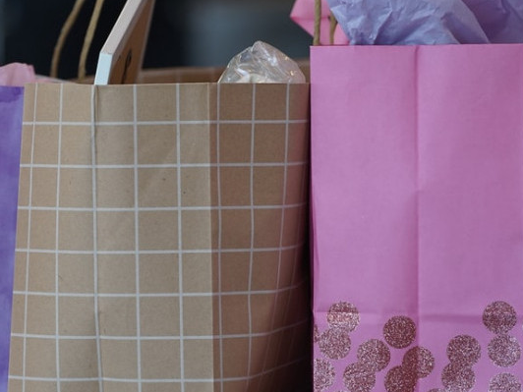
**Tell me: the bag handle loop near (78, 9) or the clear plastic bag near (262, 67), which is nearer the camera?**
Should be the clear plastic bag.

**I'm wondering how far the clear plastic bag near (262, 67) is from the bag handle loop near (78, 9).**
I'd say 21.8 centimetres.

